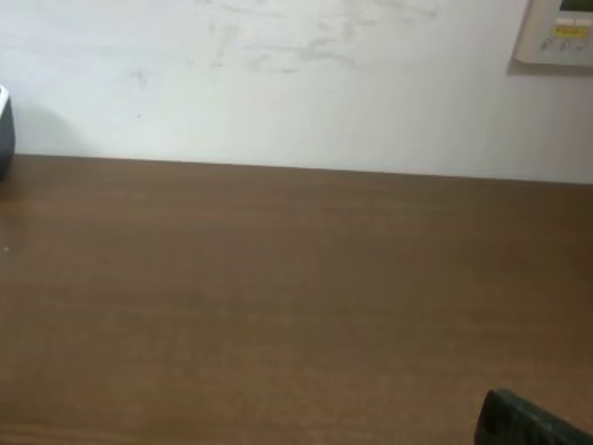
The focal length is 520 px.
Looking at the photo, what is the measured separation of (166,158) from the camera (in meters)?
0.620

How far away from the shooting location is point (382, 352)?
0.369 meters

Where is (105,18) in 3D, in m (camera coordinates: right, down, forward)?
(-0.206, -0.221, 0.533)

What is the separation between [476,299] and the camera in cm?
44.1

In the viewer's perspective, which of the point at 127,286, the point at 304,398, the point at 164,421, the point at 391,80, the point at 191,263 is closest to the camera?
the point at 164,421

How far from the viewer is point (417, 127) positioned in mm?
646

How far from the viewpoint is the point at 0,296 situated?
0.360 metres

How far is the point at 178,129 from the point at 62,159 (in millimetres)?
143

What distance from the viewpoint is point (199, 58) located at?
568 millimetres

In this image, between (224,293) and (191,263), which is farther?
(191,263)

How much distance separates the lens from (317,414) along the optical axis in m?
0.311

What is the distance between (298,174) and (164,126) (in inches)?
6.69

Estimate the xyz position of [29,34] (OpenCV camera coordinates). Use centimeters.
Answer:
(-29.1, -20.6, 52.8)

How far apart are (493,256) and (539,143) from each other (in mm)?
242

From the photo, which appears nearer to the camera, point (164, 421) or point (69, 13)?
point (164, 421)

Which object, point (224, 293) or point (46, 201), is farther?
point (46, 201)

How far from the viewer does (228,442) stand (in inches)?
11.17

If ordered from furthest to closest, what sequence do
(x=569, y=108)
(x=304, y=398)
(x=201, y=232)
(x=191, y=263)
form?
(x=569, y=108), (x=201, y=232), (x=191, y=263), (x=304, y=398)

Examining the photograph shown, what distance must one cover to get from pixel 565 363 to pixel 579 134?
15.43 inches

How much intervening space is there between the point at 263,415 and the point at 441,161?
1.510 ft

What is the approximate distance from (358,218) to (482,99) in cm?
23.2

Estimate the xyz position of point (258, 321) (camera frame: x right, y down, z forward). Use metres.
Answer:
(-0.029, 0.073, 0.378)

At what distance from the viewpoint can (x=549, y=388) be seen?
361 millimetres
